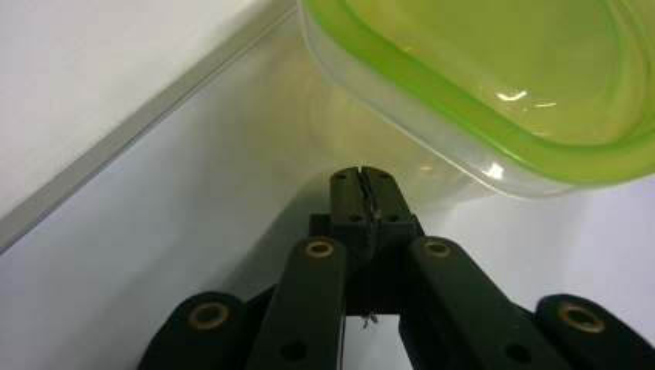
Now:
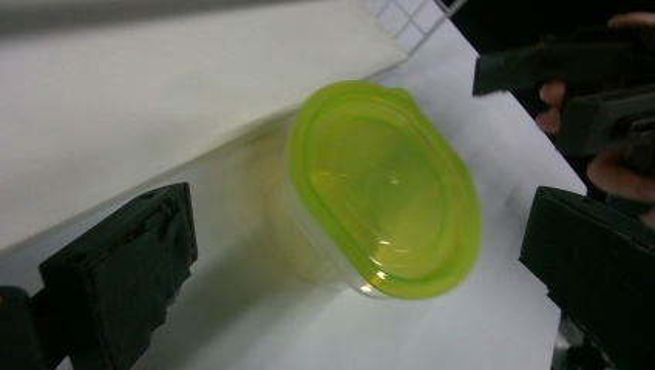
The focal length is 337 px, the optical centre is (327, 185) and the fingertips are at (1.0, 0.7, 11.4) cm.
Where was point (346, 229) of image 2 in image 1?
[436, 72]
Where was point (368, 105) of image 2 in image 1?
out of view
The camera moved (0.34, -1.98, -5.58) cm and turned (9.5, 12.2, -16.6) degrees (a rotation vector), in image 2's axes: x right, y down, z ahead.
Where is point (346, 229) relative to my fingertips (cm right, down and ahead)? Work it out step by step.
In image 1: (436, 72)
Lens distortion: small
With the camera's turn undone = (436, 72) rotated by (-9.5, -12.2, 16.6) degrees = (377, 157)
Parallax in y = 157 - 229 = -72 px
Pixels from centre = 157 - 185 = -28 px
Depth = (focal length · move down - pixels from centre · move ahead) / parallax = (337 · (-1.98) - (-28) · (-5.58)) / (-72) = (-667.26 - 156.24) / (-72) = -823.5 / (-72) = 11.4 cm
Right of the camera = (x - centre x) · depth / focal length = (346 - 327) · 11.4 / 337 = 0.6 cm
Down from the camera = (y - centre y) · depth / focal length = (229 - 185) · 11.4 / 337 = 1.5 cm
From the fingertips = (right, down, depth) - fingertips = (0.6, 1.5, 11.4) - (1.0, 0.7, 11.4) = (-0.4, 0.8, 0.0) cm
Between the fingers? yes
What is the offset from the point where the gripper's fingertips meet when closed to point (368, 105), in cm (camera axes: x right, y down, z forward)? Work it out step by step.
In image 1: out of view, so can't triangulate
Depth by eye ≈ 16.5 cm
Right of the camera = (x - centre x) · depth / focal length = (368 - 327) · 16.5 / 337 = 2.0 cm
Down from the camera = (y - centre y) · depth / focal length = (105 - 185) · 16.5 / 337 = -3.9 cm
From the fingertips = (right, down, depth) - fingertips = (2.0, -3.9, 16.5) - (1.0, 0.7, 11.4) = (1.0, -4.6, 5.1) cm
Between the fingers? no
